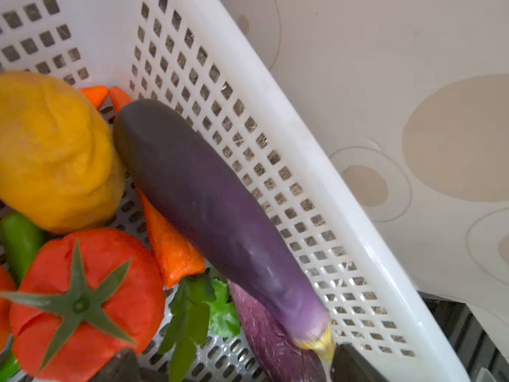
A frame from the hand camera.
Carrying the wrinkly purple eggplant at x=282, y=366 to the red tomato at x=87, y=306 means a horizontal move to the left in the frame.
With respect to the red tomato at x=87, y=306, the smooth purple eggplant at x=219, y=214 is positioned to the right in the frame.
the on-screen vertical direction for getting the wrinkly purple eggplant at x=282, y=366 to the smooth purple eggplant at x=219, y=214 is up
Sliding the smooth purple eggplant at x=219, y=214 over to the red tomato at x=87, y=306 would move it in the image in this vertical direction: down.
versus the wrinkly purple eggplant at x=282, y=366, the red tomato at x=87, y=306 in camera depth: closer
